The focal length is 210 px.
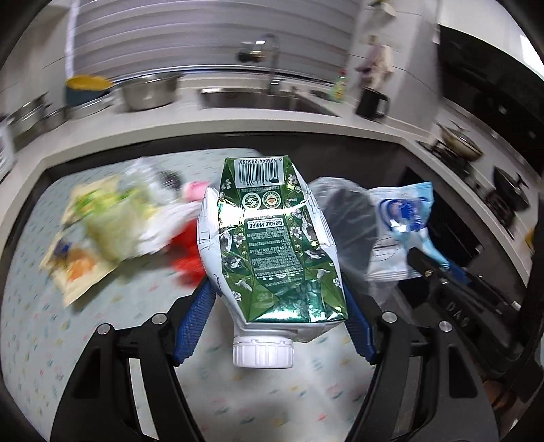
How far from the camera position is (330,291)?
0.315 feet

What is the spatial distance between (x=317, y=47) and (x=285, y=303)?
1.415 m

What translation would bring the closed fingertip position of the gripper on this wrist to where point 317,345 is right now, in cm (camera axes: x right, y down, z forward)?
(5.6, 12.2, 9.4)

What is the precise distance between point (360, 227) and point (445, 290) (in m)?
0.449

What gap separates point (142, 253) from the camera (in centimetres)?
22.9

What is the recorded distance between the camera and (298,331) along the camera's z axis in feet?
0.298

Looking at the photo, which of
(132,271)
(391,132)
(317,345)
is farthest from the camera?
(391,132)

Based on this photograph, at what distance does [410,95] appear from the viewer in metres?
0.843

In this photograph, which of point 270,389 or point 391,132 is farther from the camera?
point 391,132

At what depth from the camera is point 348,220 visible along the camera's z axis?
53.1 cm

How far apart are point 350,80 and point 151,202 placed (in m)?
1.377

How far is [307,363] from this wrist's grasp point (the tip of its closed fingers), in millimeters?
162

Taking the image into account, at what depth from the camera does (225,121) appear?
21.24 inches

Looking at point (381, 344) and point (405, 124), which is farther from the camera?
point (405, 124)

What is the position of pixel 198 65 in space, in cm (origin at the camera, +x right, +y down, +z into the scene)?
(-38.8, -80.2, 81.6)

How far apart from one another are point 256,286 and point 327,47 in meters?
1.457

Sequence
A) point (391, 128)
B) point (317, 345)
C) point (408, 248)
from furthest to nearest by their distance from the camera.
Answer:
point (391, 128) → point (317, 345) → point (408, 248)

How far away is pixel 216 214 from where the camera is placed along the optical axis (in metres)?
0.119

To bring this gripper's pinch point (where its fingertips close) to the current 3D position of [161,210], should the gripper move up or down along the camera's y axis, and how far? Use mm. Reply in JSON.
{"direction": "up", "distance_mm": 50}

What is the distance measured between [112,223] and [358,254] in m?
0.567

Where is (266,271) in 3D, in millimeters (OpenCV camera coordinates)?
(-3, 25, 102)

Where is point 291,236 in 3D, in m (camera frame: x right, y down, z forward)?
(0.010, 0.008, 0.114)

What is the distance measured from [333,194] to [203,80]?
907mm

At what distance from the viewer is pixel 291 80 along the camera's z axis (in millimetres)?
1032

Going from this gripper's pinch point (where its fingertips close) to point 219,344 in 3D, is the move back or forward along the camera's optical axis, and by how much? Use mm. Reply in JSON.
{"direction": "forward", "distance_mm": 79}

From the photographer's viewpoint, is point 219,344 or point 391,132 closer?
point 219,344

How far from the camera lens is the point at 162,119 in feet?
1.650
